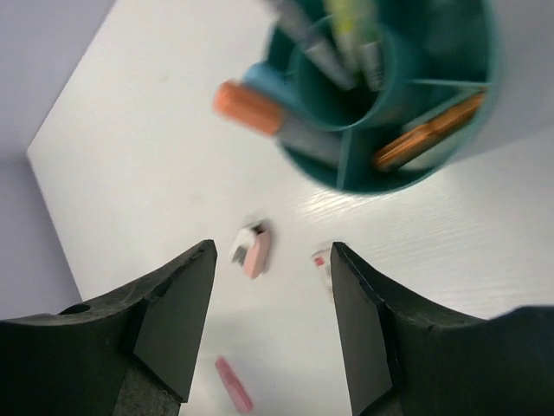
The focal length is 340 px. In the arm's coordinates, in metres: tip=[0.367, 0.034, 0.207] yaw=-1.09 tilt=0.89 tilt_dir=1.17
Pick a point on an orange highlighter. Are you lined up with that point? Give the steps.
Orange highlighter: at (239, 103)
Spot straight below the gripper: (412, 189)
Offset right in the picture ~ -0.074 m
Offset up in the picture ~ 0.067 m
Picture right, in the arm's axes = (cos(yaw), sin(yaw)) = (cos(-1.09), sin(-1.09)) = (0.462, -0.887)
Picture up, in the arm's axes = (-sin(yaw), cos(yaw)) = (0.887, 0.462)
Move = offset right * picture right + offset up * picture up = -0.074 * (0.462, -0.887) + 0.067 * (0.887, 0.462) = (0.025, 0.097) m
Target = tip + move = (0.367, 0.034) + (0.025, 0.097) = (0.392, 0.131) m
Distance to move = sqrt(0.025**2 + 0.097**2) = 0.100 m
Lined up (within 0.02 m)? 0.100 >= 0.02, so no
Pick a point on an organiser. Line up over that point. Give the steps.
Organiser: at (439, 43)
Spot straight below the gripper: (412, 189)
Offset right in the picture ~ 0.019 m
Offset up in the picture ~ 0.110 m
Picture right, in the arm's axes = (cos(yaw), sin(yaw)) = (cos(-1.09), sin(-1.09)) = (0.462, -0.887)
Picture up, in the arm's axes = (-sin(yaw), cos(yaw)) = (0.887, 0.462)
Move = offset right * picture right + offset up * picture up = 0.019 * (0.462, -0.887) + 0.110 * (0.887, 0.462) = (0.106, 0.034) m
Target = tip + move = (0.367, 0.034) + (0.106, 0.034) = (0.473, 0.068) m
Distance to move = sqrt(0.106**2 + 0.034**2) = 0.111 m
Lined up before moving (within 0.02 m)? 0.111 >= 0.02, so no
